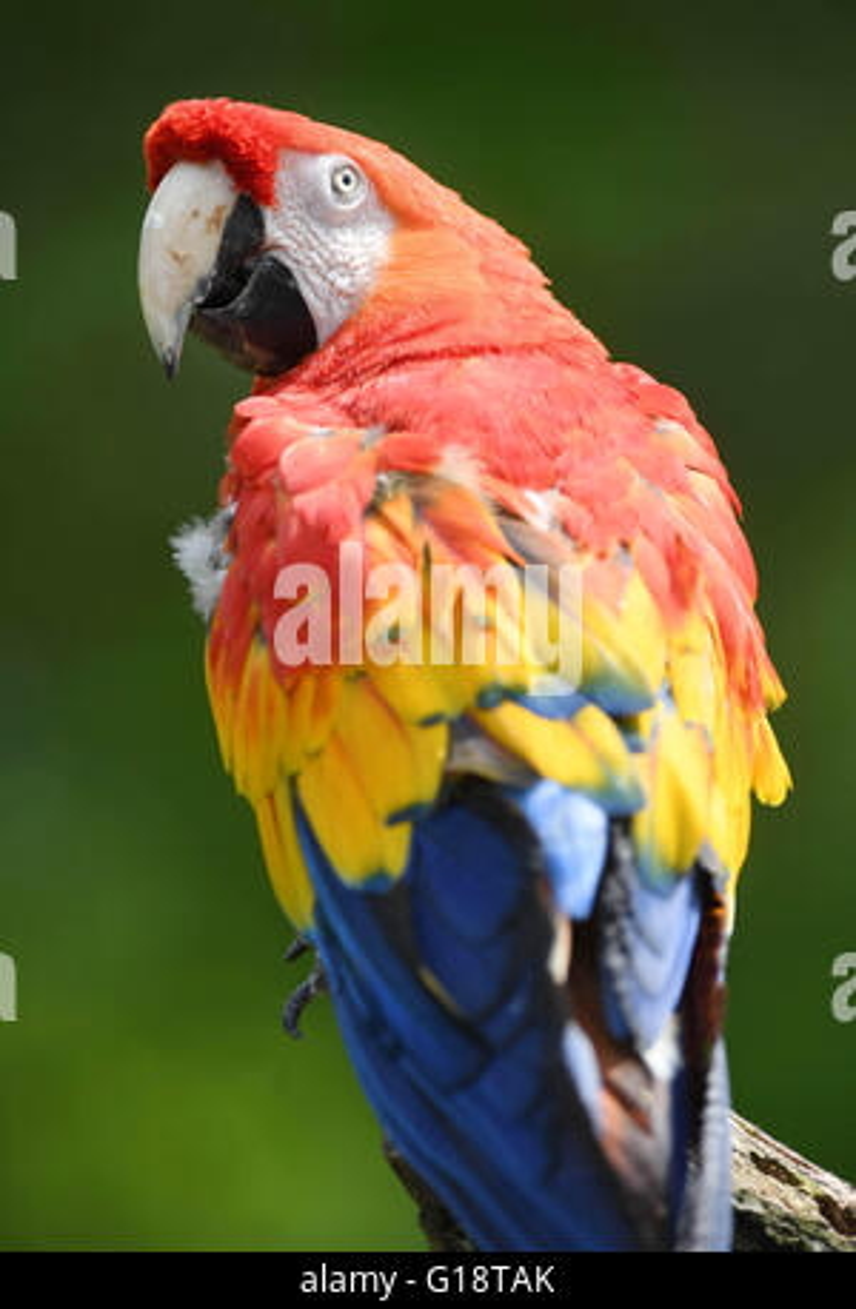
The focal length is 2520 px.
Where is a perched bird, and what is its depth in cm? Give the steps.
Pixel: (440, 751)
Endpoints: (303, 118), (637, 1247)
Span in the image = sqrt((637 - 303)**2 + (1247 - 118)**2) = 1177 px
True span ~ 38.0 cm
Depth = focal length * true span / span in the image = 2520 * 38.0 / 1177 = 81.4 cm
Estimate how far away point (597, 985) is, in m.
0.765
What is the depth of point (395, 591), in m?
0.813
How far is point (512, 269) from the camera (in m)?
0.941
